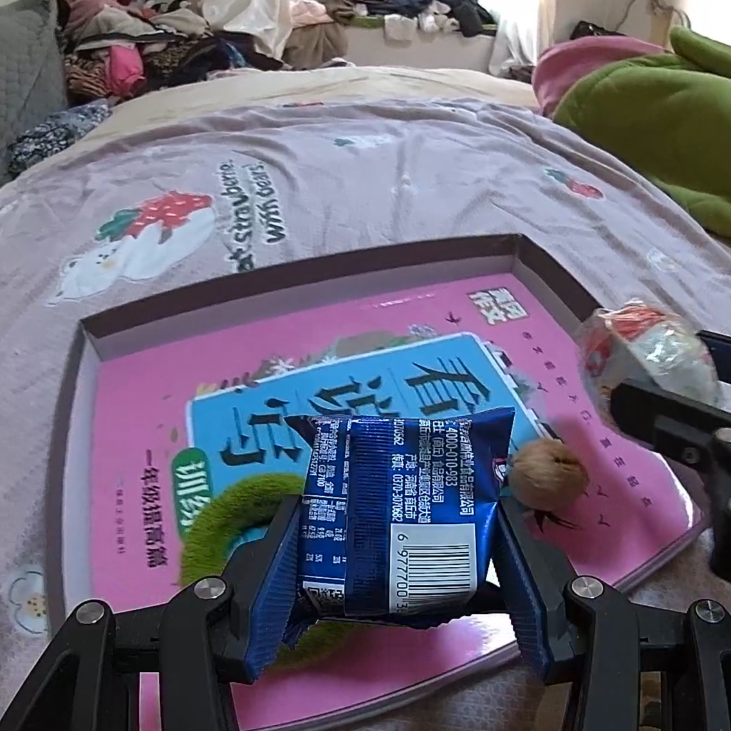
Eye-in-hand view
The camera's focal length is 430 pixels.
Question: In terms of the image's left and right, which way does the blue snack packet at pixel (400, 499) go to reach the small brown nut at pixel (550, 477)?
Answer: right

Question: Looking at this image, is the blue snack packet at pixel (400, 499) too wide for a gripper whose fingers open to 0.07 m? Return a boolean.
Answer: false

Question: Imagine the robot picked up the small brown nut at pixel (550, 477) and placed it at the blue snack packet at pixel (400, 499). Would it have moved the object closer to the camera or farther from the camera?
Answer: closer

